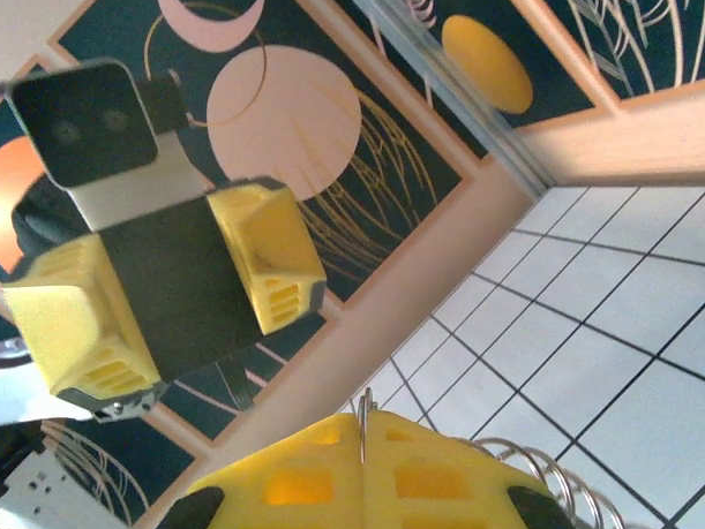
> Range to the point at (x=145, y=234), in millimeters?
185
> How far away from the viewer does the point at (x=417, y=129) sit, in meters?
0.79
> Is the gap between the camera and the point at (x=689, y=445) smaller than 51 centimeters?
yes
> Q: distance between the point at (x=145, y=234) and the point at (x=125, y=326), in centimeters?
6
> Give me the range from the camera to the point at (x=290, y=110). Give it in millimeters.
757
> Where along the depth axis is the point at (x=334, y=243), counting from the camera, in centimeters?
80
